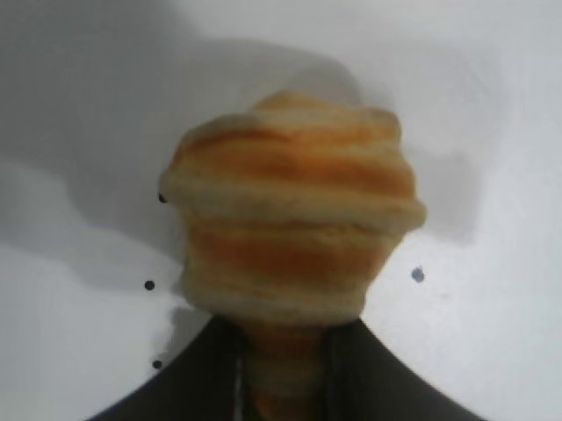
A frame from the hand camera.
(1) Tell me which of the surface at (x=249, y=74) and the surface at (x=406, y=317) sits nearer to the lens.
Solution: surface at (x=249, y=74)
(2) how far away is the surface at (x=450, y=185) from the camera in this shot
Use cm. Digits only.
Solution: 15.3
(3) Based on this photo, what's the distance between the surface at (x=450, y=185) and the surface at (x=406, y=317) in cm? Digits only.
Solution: 5.2
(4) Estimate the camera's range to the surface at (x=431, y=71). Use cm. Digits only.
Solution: 14.2
